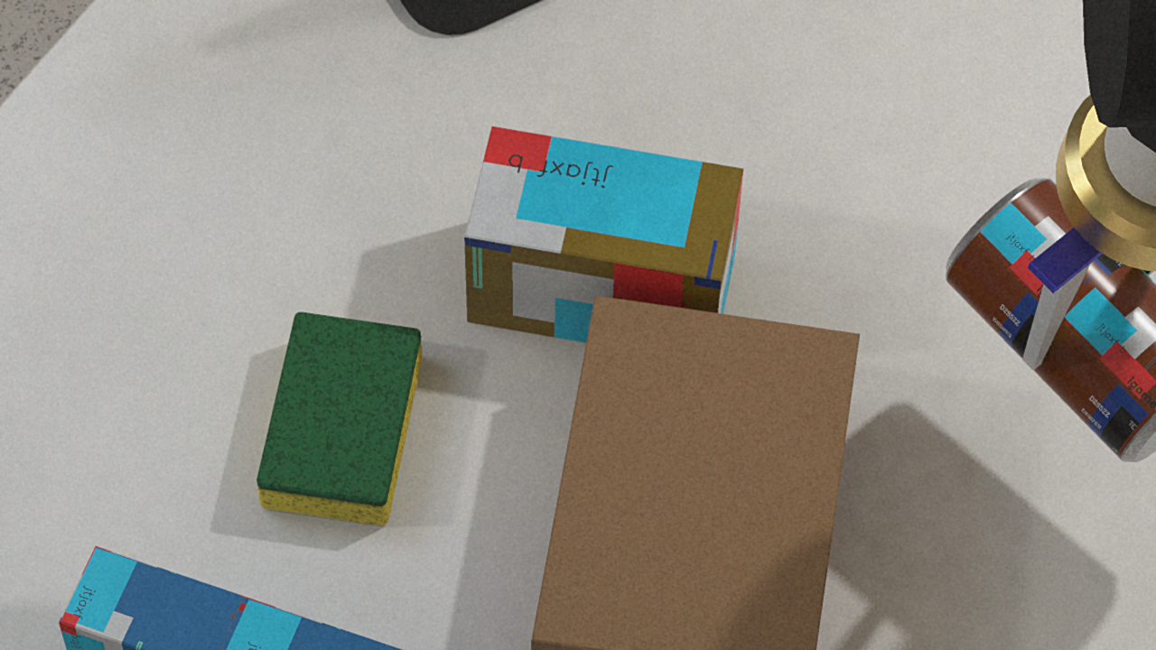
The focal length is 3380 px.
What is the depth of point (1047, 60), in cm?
172.8
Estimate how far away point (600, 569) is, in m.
1.505
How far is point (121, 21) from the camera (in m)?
1.733
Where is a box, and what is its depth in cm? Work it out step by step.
Location: (594, 232)
Edge pixels: (467, 222), (732, 267)
Span in the image = sqrt((732 - 467)^2 + (267 - 222)^2) = 269 px
True span ≈ 12.5 cm
Depth = focal length * true span / span in the image = 3380 * 12.5 / 269 = 157.1 cm
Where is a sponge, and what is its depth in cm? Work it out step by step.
Location: (340, 419)
Edge pixels: (319, 516), (359, 320)
Span in the image = sqrt((359 - 319)^2 + (516 - 320)^2) = 200 px
True span ≈ 9.8 cm
Depth = focal length * true span / span in the image = 3380 * 9.8 / 200 = 165.6 cm
